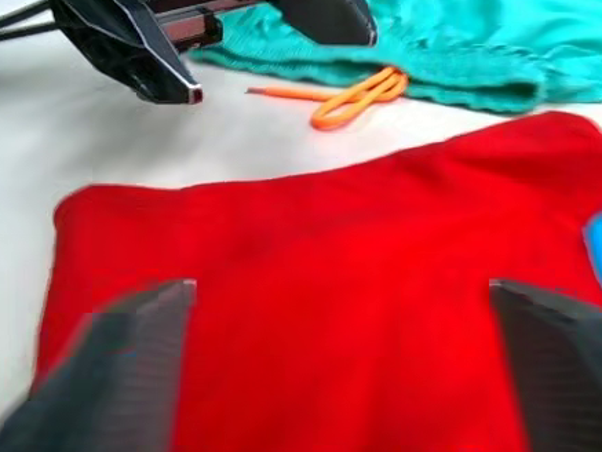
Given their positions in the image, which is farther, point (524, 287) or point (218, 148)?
point (218, 148)

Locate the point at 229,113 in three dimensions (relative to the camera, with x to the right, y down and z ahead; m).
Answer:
(-0.040, -0.063, 0.308)

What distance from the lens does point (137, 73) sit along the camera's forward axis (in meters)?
0.18

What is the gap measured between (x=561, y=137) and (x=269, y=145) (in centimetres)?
13.8

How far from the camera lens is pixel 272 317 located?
0.17 metres

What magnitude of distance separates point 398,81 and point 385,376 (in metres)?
0.22

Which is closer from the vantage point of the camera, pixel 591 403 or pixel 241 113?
pixel 591 403

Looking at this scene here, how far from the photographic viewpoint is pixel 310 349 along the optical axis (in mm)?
164

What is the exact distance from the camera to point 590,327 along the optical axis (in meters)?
0.07

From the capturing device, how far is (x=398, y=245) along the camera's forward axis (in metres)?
0.20

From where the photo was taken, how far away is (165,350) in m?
0.09

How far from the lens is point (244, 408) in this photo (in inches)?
5.93

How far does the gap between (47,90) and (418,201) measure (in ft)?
0.77

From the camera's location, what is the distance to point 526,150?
228 millimetres

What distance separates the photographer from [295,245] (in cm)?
19.5

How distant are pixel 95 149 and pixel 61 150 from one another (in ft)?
0.06

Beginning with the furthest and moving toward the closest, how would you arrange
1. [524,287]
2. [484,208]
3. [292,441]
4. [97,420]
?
[484,208] → [292,441] → [524,287] → [97,420]

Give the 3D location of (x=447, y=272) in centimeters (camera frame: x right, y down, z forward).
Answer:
(5.2, 1.7, 19.1)

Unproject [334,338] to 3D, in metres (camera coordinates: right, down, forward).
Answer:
(0.010, 0.035, 0.167)

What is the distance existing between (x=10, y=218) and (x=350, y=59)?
8.32 inches

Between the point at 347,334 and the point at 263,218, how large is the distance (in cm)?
6.4

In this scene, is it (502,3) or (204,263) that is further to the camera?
(502,3)

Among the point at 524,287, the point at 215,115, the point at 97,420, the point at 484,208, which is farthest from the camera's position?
the point at 215,115
